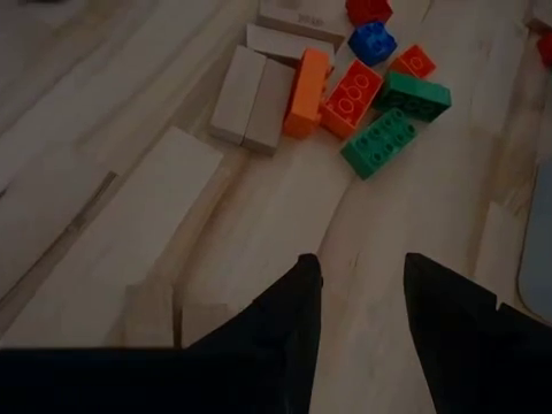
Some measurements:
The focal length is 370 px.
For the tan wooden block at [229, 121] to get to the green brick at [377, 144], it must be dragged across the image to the right.
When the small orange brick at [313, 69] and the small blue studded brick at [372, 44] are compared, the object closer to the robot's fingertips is the small orange brick.
